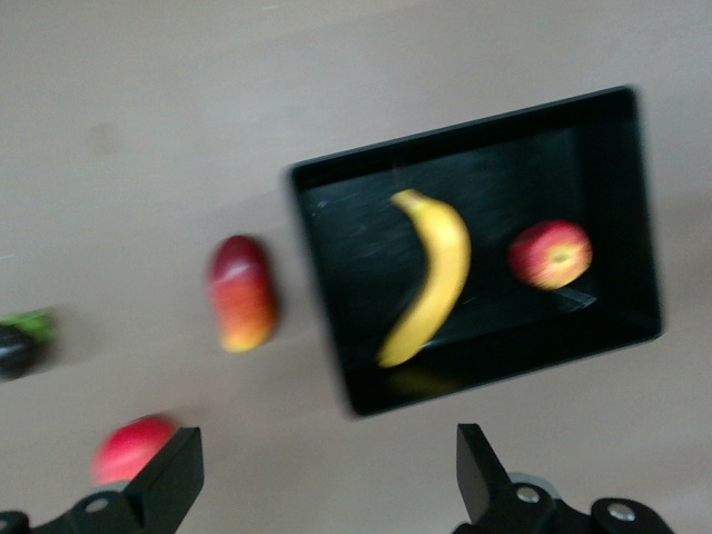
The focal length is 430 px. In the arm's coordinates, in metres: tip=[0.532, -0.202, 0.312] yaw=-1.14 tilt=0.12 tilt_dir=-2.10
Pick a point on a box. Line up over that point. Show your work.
Box: pixel (346, 256)
Going straight down, the gripper lands at: (330, 275)
Error right in the image ≈ 0.019 m
Error up in the image ≈ 0.020 m
Image right, in the arm's axes = (cos(yaw), sin(yaw)) = (cos(-1.14), sin(-1.14)) = (0.418, -0.909)
Image up, in the arm's axes = (-sin(yaw), cos(yaw)) = (0.909, 0.418)
Move = error right × image right + error up × image up = 0.019 × (0.418, -0.909) + 0.020 × (0.909, 0.418) = (0.026, -0.009) m
New position = tip + move = (0.532, -0.202) + (0.026, -0.009) = (0.558, -0.211) m
Length of the move = √(0.026² + (-0.009)²) = 0.028 m
Lined up before moving (within 0.02 m)? 0.028 ≥ 0.02, so no
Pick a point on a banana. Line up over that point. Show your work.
Banana: pixel (428, 279)
Going straight down, the gripper lands at: (330, 275)
Error right in the image ≈ 0.104 m
Error up in the image ≈ -0.003 m
Image right, in the arm's axes = (cos(yaw), sin(yaw)) = (cos(-1.14), sin(-1.14)) = (0.418, -0.909)
Image up, in the arm's axes = (-sin(yaw), cos(yaw)) = (0.909, 0.418)
Move = error right × image right + error up × image up = 0.104 × (0.418, -0.909) + (-0.003) × (0.909, 0.418) = (0.041, -0.096) m
New position = tip + move = (0.532, -0.202) + (0.041, -0.096) = (0.573, -0.298) m
Length of the move = √(0.041² + (-0.096)²) = 0.104 m
Lined up before moving (within 0.02 m)? 0.104 ≥ 0.02, so no
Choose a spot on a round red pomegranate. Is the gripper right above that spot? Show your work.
Round red pomegranate: pixel (131, 448)
Going straight down, the gripper lands at: (330, 275)
Error right in the image ≈ -0.211 m
Error up in the image ≈ -0.166 m
Image right, in the arm's axes = (cos(yaw), sin(yaw)) = (cos(-1.14), sin(-1.14)) = (0.418, -0.909)
Image up, in the arm's axes = (-sin(yaw), cos(yaw)) = (0.909, 0.418)
Move = error right × image right + error up × image up = -0.211 × (0.418, -0.909) + (-0.166) × (0.909, 0.418) = (-0.239, 0.122) m
New position = tip + move = (0.532, -0.202) + (-0.239, 0.122) = (0.293, -0.080) m
Length of the move = √((-0.239)² + 0.122²) = 0.268 m
Lined up (within 0.02 m)? 0.268 ≥ 0.02, so no
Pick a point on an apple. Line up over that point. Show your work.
Apple: pixel (551, 251)
Going straight down, the gripper lands at: (330, 275)
Error right in the image ≈ 0.221 m
Error up in the image ≈ 0.028 m
Image right, in the arm's axes = (cos(yaw), sin(yaw)) = (cos(-1.14), sin(-1.14)) = (0.418, -0.909)
Image up, in the arm's axes = (-sin(yaw), cos(yaw)) = (0.909, 0.418)
Move = error right × image right + error up × image up = 0.221 × (0.418, -0.909) + 0.028 × (0.909, 0.418) = (0.118, -0.189) m
New position = tip + move = (0.532, -0.202) + (0.118, -0.189) = (0.650, -0.391) m
Length of the move = √(0.118² + (-0.189)²) = 0.223 m
Lined up before moving (within 0.02 m)? 0.223 ≥ 0.02, so no
